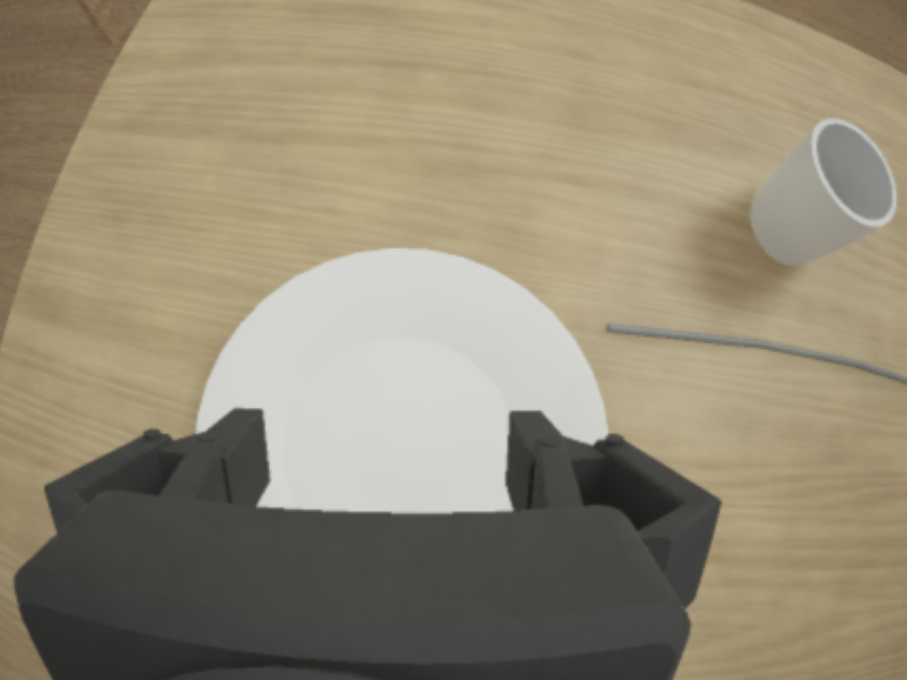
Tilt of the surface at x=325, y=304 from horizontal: 15°
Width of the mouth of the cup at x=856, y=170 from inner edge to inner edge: 6.4 centimetres
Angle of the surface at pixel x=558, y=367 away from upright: 75°
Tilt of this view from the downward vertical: 12°
